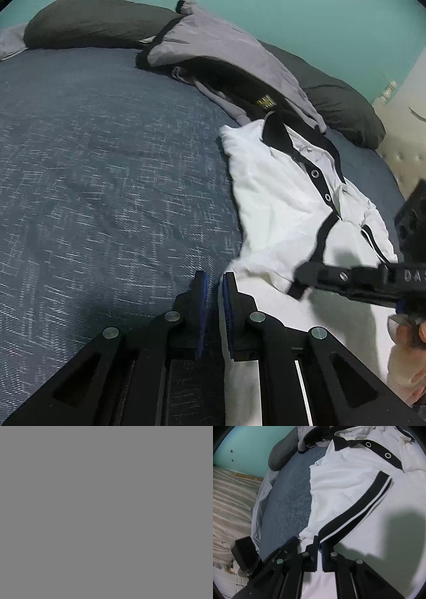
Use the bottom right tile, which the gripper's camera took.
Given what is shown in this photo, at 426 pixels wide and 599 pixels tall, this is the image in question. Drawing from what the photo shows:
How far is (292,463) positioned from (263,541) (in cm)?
64.5

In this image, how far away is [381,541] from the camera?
0.072 m

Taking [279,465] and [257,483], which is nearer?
[279,465]

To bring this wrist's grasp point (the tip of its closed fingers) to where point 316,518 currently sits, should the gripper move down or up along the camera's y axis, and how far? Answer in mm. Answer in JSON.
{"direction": "up", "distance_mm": 35}

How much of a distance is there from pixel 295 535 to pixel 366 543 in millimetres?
179

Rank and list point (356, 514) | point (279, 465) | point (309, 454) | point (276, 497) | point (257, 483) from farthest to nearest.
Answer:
point (257, 483)
point (279, 465)
point (276, 497)
point (309, 454)
point (356, 514)

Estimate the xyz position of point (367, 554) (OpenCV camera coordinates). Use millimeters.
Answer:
(60, 47, 81)

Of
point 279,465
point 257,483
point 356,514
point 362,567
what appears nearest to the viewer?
point 362,567

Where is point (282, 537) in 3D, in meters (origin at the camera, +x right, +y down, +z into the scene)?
(-0.139, 0.075, 0.278)

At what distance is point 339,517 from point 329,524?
0.018 m

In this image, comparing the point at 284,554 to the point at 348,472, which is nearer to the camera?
the point at 348,472

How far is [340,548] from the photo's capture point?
110 mm

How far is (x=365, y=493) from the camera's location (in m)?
0.094

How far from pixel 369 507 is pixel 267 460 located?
149.0 centimetres

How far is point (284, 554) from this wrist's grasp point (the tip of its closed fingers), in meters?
0.094

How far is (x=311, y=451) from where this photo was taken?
0.305m

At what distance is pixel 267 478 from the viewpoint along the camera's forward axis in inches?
36.10

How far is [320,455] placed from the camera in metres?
0.227

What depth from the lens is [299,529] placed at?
0.206m

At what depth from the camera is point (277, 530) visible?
324mm

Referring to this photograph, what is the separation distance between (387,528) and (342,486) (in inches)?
3.67

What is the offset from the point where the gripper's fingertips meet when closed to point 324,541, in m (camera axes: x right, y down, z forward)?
(0.006, -0.003, -0.022)

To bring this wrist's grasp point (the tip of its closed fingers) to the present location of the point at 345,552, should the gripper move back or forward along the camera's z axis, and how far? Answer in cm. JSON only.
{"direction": "back", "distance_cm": 2.6}

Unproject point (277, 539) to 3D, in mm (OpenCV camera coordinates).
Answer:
(-184, 97, 314)

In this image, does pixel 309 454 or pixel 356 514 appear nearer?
pixel 356 514

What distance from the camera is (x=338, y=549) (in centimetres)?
11.2

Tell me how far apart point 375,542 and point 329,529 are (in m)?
0.064
